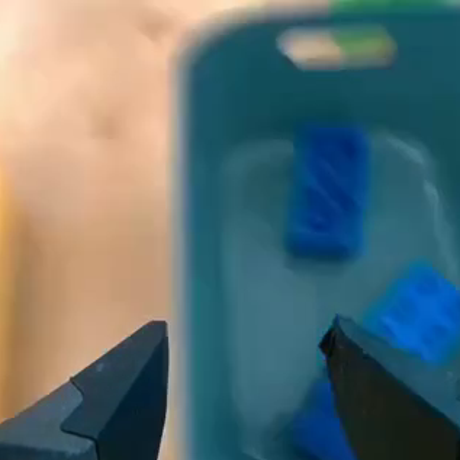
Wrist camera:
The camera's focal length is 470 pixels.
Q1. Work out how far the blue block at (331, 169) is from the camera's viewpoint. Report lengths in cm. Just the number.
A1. 23.1

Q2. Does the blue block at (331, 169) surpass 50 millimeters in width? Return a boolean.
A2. false

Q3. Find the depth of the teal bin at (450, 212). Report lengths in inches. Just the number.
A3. 9.1

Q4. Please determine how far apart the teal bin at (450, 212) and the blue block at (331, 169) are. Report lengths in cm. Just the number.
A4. 6.3

